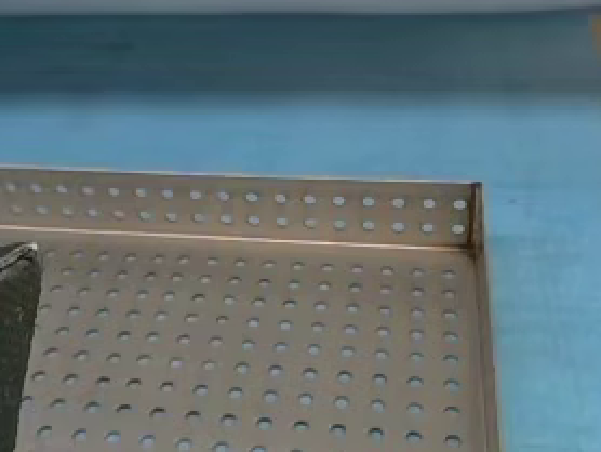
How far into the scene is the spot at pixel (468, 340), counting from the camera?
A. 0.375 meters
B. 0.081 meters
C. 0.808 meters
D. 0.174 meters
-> A. 0.375 meters
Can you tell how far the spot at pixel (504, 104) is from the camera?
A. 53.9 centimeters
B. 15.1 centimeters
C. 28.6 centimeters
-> A. 53.9 centimeters
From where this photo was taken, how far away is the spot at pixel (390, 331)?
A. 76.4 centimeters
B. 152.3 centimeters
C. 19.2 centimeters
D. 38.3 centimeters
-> D. 38.3 centimeters
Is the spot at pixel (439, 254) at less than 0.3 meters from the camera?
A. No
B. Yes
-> A. No
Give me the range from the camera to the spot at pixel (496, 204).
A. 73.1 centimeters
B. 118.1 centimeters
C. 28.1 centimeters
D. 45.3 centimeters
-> D. 45.3 centimeters
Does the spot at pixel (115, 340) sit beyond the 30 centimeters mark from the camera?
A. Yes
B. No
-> A. Yes
